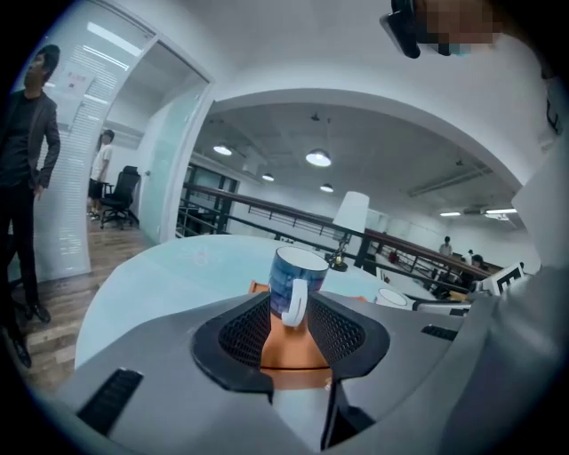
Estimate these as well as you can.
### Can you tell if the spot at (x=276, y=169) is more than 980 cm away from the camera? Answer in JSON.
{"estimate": false}

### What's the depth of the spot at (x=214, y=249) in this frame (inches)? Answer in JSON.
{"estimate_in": 18.1}

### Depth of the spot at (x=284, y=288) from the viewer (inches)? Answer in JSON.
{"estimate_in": 5.9}

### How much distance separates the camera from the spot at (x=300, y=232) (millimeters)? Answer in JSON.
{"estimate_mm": 6017}

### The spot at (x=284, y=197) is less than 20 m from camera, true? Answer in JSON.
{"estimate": true}

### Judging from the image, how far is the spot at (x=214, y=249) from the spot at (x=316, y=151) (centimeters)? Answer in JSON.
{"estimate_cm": 254.2}

